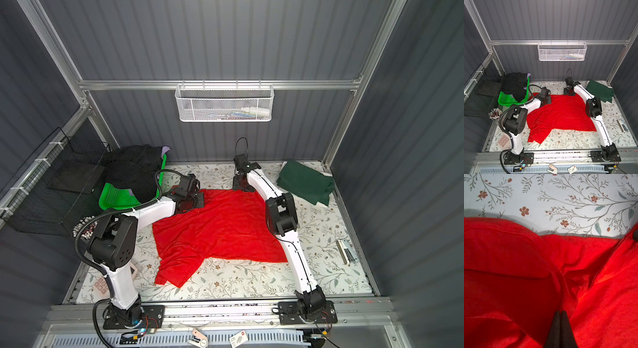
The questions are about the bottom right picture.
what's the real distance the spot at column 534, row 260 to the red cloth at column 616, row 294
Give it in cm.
15.0 cm

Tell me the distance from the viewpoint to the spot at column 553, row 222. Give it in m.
0.180 m

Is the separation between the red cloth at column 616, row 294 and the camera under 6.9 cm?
no

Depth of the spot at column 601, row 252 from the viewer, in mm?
169 mm

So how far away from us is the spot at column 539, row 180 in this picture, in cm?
19.3 cm

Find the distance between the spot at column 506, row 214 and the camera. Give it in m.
0.173 m

